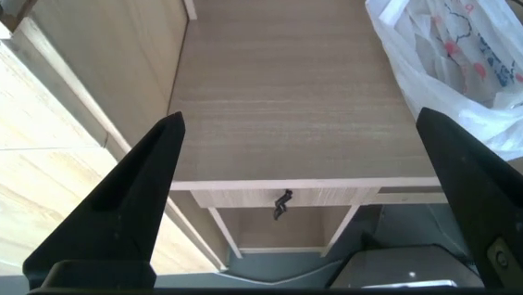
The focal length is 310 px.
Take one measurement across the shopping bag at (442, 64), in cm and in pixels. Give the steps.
True span: about 17.9 cm
Opposite edges: (401, 89), (519, 21)
Span in pixels = sqrt((519 - 401)^2 + (89 - 21)^2) = 136 px
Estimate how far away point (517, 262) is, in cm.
7.6
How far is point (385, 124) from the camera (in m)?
0.443
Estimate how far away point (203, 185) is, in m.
0.406
